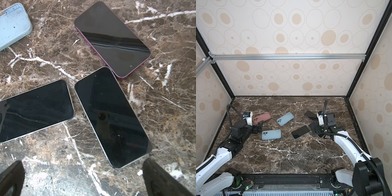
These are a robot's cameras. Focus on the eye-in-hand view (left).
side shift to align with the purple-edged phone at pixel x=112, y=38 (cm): 5.3 to the right
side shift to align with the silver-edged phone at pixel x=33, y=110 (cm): 8.8 to the left
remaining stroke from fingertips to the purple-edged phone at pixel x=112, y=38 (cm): 18.1
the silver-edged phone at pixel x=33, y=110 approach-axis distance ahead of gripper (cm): 12.7
